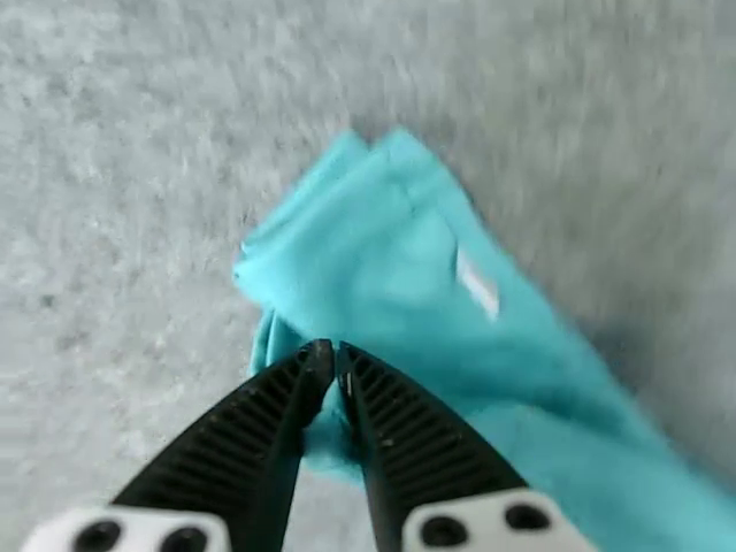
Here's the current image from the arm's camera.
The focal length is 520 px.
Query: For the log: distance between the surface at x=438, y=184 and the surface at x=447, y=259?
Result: Looks like 20 mm.
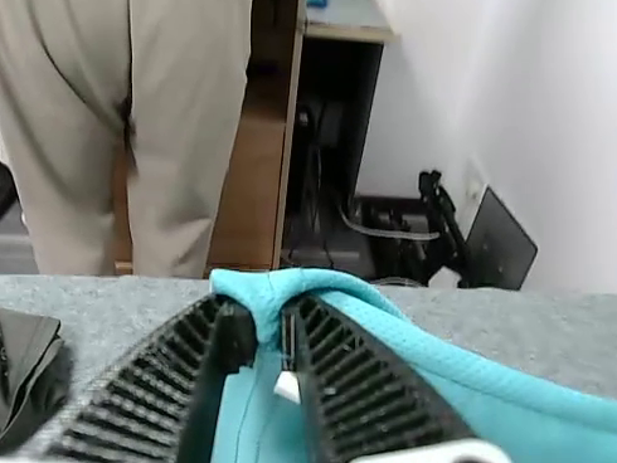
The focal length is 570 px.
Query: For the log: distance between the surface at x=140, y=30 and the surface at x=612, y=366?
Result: Looks like 633 mm.
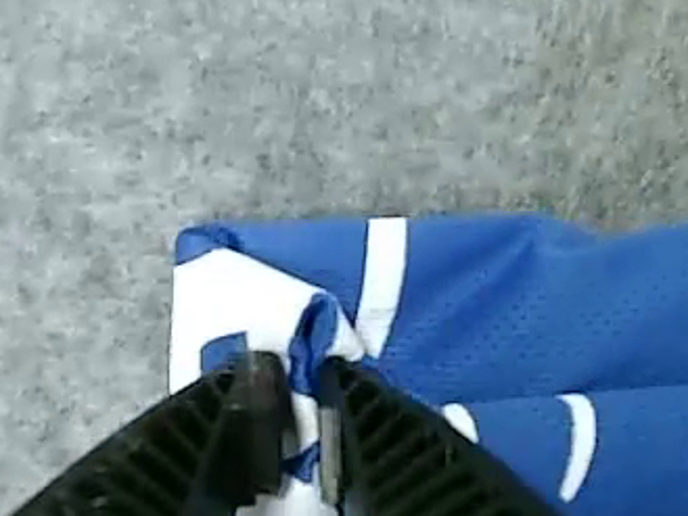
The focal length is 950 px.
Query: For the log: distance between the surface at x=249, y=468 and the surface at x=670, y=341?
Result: Looks like 55 mm.
